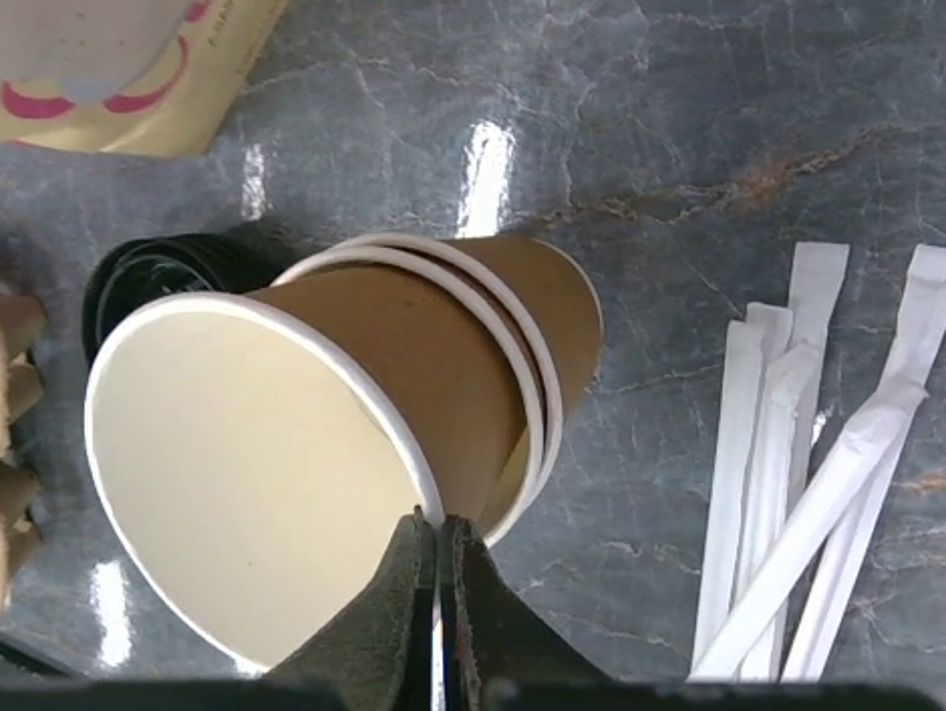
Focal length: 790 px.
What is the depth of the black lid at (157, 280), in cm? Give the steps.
Real size ≈ 7.6 cm
Opposite edges: (80, 317), (241, 242)
Size in pixels = √((241 - 80)² + (317 - 242)²) = 178 px
Distance from the camera = focal length · real size / size in pixels = 790 · 7.6 / 178 = 33.7 cm
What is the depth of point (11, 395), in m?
0.403
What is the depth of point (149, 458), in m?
0.178
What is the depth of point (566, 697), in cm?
3.4
